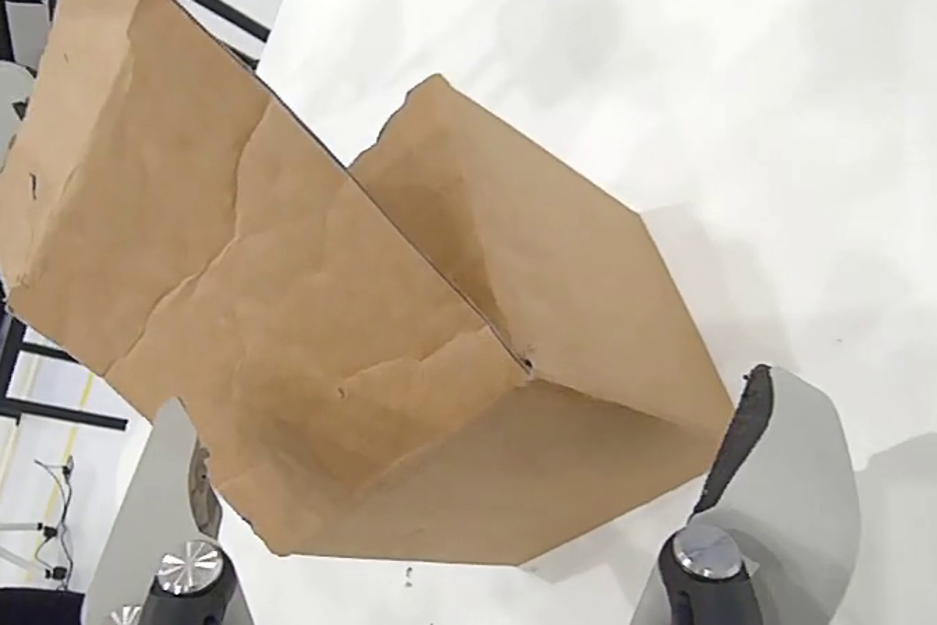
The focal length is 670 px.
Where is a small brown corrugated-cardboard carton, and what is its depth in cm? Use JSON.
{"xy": [442, 346], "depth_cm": 11.6}
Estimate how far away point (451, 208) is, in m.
0.125
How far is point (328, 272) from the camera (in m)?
0.122
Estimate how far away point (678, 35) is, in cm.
19.8
